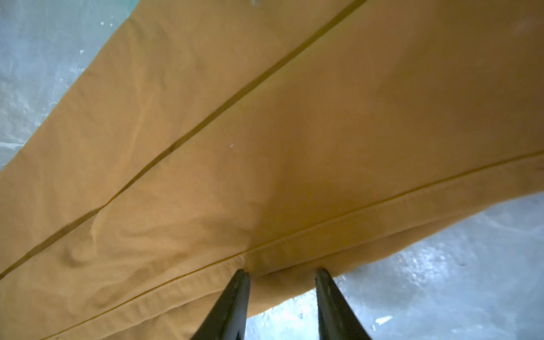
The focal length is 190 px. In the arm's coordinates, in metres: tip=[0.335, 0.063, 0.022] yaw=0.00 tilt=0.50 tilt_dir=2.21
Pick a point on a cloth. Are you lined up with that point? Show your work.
Cloth: pixel (276, 138)
Going straight down, the gripper lands at: (282, 269)
Error right in the image ≈ -0.005 m
Error up in the image ≈ 0.066 m
Image right, in the arm's axes = (cos(yaw), sin(yaw)) = (cos(0.00), sin(0.00)) = (1.000, 0.000)
Image up, in the arm's axes = (-sin(yaw), cos(yaw)) = (0.000, 1.000)
Move = error right × image right + error up × image up = -0.005 × (1.000, 0.000) + 0.066 × (0.000, 1.000) = (-0.005, 0.066) m
Goal = tip + move = (0.335, 0.063) + (-0.005, 0.066) = (0.330, 0.129) m
Distance to move = √((-0.005)² + 0.066²) = 0.066 m
Lined up (within 0.02 m)? 0.066 ≥ 0.02, so no
